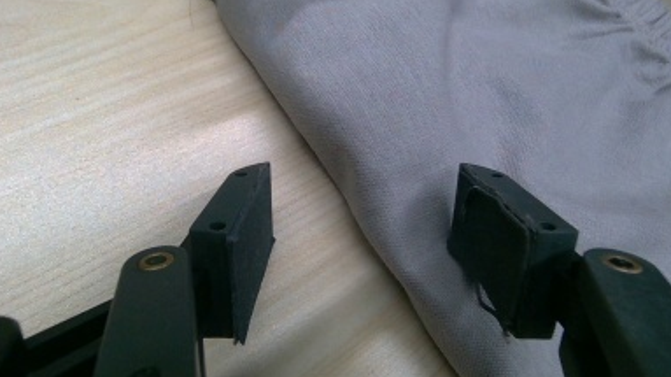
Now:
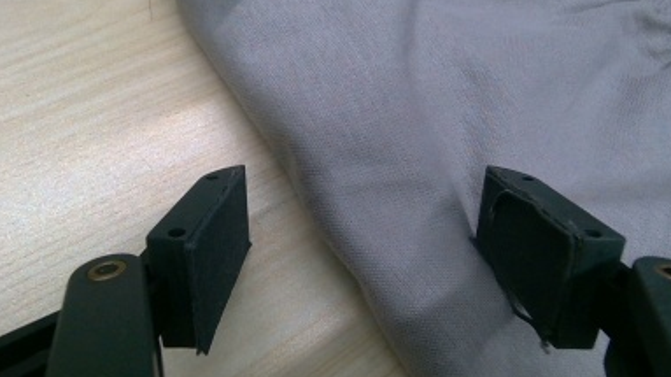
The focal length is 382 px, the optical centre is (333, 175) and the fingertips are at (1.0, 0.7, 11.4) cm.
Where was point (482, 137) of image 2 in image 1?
[515, 151]
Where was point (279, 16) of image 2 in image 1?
[332, 33]
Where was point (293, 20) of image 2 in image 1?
[345, 37]
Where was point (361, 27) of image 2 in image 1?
[410, 47]
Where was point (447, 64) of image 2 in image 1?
[482, 83]
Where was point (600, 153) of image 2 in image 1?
[609, 168]
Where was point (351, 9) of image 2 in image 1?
[397, 30]
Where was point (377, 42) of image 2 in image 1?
[425, 62]
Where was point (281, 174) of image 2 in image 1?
[325, 184]
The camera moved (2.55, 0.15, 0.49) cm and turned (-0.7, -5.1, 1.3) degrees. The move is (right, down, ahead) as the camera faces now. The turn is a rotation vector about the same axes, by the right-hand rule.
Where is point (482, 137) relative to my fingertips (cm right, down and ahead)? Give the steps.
Same point in image 1: (515, 151)
Lens distortion: small
With the camera's turn undone = (515, 151) rotated by (0.7, 5.1, -1.3) degrees = (558, 140)
Parallax in x = 558 - 482 = 76 px
Pixels from centre = 558 - 333 = 225 px
Depth = (focal length * move right - pixels from centre * move ahead) / parallax = (382 * 2.55 - 225 * 0.49) / 76 = (974.1 - 110.25) / 76 = 863.85 / 76 = 11.4 cm
Right of the camera = (x - centre x) * depth / focal length = (482 - 333) * 11.4 / 382 = 4.4 cm
Down from the camera = (y - centre y) * depth / focal length = (137 - 175) * 11.4 / 382 = -1.1 cm
From the fingertips = (right, down, depth) - fingertips = (4.4, -1.1, 11.4) - (1.0, 0.7, 11.4) = (3.4, -1.8, 0.0) cm
Between the fingers? maybe
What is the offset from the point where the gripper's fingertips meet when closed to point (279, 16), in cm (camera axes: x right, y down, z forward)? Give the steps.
Same point in image 1: (332, 33)
Lens distortion: small
With the camera's turn undone = (332, 33) rotated by (0.7, 5.1, -1.3) degrees = (363, 27)
Parallax in x = 363 - 279 = 84 px
Pixels from centre = 363 - 333 = 30 px
Depth = (focal length * move right - pixels from centre * move ahead) / parallax = (382 * 2.55 - 30 * 0.49) / 84 = (974.1 - 14.7) / 84 = 959.4 / 84 = 11.4 cm
Right of the camera = (x - centre x) * depth / focal length = (279 - 333) * 11.4 / 382 = -1.6 cm
Down from the camera = (y - centre y) * depth / focal length = (16 - 175) * 11.4 / 382 = -4.7 cm
From the fingertips = (right, down, depth) - fingertips = (-1.6, -4.7, 11.4) - (1.0, 0.7, 11.4) = (-2.6, -5.4, 0.0) cm
Between the fingers? no
